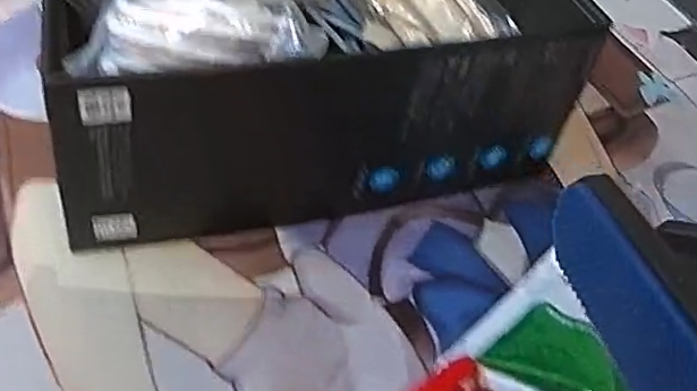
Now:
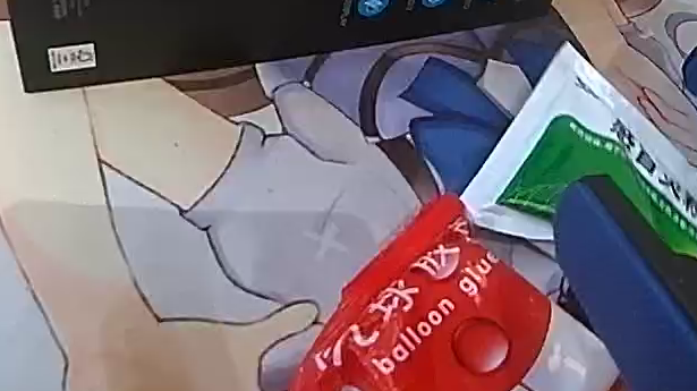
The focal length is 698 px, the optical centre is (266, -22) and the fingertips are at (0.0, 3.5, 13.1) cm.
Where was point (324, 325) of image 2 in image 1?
out of view
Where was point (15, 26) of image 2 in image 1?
[63, 197]
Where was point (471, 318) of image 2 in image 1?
out of view
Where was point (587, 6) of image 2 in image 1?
[581, 162]
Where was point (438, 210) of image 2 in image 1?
[450, 371]
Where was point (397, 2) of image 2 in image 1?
[405, 177]
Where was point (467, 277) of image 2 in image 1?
out of view
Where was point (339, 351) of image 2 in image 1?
out of view
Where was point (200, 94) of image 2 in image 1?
[226, 256]
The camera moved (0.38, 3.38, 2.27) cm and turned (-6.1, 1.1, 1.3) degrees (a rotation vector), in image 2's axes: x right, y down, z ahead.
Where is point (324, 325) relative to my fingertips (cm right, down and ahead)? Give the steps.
In image 1: out of view, so can't triangulate
Depth by eye ≈ 13.0 cm
Right of the camera ≈ 1.2 cm
Down from the camera ≈ 7.1 cm
From the fingertips = (right, down, depth) − fingertips = (1.2, 7.1, 13.0) − (0.0, 3.5, 13.1) = (1.2, 3.6, -0.1) cm
Between the fingers? no
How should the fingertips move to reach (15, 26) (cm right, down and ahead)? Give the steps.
In image 1: (63, 197)
Lens distortion: too large to triangulate
Depth by eye ≈ 17.0 cm
Right of the camera ≈ -6.4 cm
Down from the camera ≈ 1.2 cm
From the fingertips = (right, down, depth) − fingertips = (-6.4, 1.2, 17.0) − (0.0, 3.5, 13.1) = (-6.4, -2.3, 3.9) cm
Between the fingers? no
